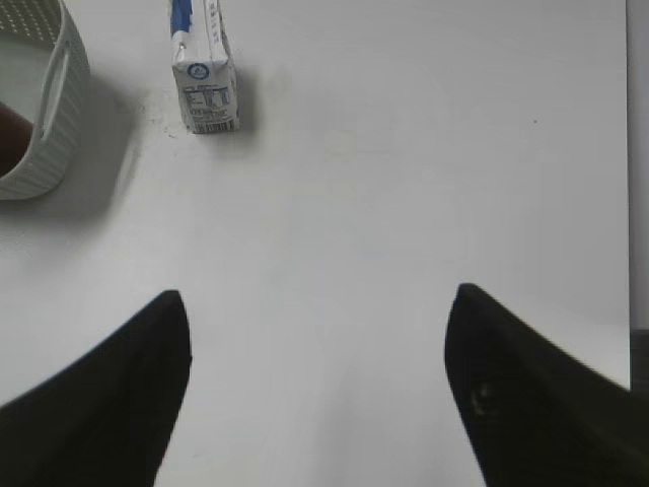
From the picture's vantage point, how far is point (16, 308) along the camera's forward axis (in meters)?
0.373

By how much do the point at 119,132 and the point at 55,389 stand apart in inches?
14.83

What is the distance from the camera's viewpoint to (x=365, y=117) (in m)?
0.447

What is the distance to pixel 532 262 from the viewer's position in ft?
1.411

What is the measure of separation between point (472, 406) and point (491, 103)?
1.335 feet

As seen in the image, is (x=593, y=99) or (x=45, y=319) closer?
(x=45, y=319)

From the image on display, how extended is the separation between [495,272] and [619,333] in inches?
4.52

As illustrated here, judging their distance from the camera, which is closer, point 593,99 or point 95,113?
point 95,113

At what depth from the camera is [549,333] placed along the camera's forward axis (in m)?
0.416

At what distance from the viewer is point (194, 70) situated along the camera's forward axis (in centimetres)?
33.1

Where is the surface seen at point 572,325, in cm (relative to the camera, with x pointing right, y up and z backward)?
(20.6, -8.4, -42.0)

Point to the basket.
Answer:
[35, 113]

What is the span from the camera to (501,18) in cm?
48.9

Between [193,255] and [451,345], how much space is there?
31.1 centimetres

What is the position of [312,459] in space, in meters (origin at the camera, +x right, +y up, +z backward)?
(-0.010, -0.173, -0.370)

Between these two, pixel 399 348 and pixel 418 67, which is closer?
pixel 399 348

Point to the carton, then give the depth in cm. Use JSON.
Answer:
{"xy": [204, 71], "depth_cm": 33.3}

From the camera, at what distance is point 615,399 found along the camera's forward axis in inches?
2.91

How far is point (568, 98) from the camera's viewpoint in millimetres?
476
